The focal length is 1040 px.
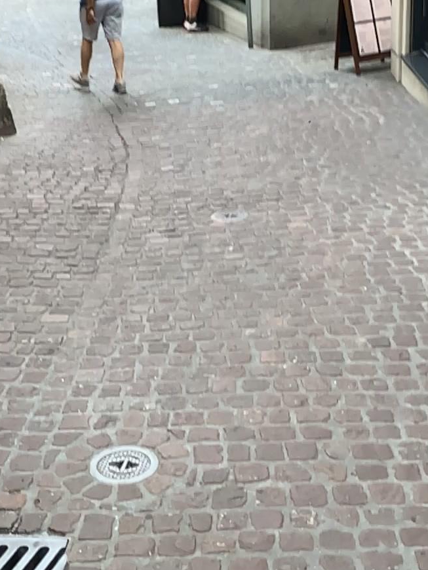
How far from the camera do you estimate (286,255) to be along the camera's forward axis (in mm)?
4737

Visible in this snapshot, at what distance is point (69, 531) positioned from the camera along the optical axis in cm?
285

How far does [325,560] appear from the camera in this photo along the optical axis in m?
2.67

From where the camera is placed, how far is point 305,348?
150 inches

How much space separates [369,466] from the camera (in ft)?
10.0

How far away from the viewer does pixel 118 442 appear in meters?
3.26

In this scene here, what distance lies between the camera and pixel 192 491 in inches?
118

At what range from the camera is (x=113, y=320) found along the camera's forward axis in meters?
4.14
